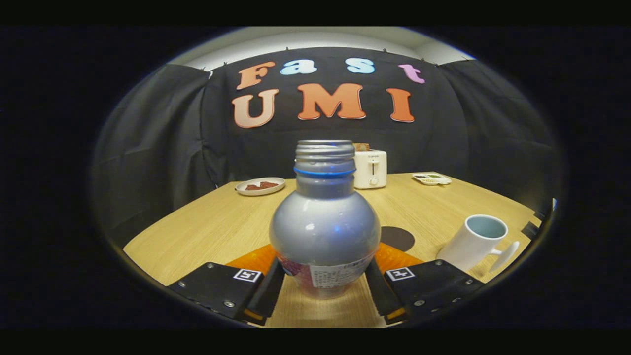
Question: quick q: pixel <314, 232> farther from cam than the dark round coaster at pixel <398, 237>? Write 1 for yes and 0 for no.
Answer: 0

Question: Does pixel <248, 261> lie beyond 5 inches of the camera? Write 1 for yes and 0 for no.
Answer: 0

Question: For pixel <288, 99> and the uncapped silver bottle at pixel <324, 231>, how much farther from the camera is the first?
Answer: The depth of pixel <288, 99> minus the depth of the uncapped silver bottle at pixel <324, 231> comes out to 22.2 inches.

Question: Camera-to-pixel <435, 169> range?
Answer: In camera coordinates, pixel <435, 169> has a depth of 25.7 inches.

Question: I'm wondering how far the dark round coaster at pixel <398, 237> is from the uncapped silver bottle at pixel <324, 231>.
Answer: Going straight from the uncapped silver bottle at pixel <324, 231> to the dark round coaster at pixel <398, 237> covers 8.1 inches.

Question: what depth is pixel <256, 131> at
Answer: Judging by eye, pixel <256, 131> is 27.8 inches from the camera.

